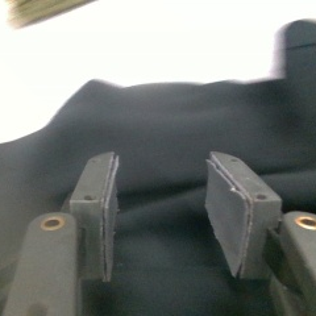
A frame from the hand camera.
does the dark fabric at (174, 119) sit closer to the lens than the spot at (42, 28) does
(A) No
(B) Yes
B
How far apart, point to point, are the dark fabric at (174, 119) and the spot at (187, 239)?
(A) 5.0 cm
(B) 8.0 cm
B
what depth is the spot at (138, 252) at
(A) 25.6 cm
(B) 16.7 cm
B
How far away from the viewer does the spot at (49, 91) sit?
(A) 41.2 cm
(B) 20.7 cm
B
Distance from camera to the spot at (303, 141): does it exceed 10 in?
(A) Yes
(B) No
B
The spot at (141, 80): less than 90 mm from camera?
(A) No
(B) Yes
A
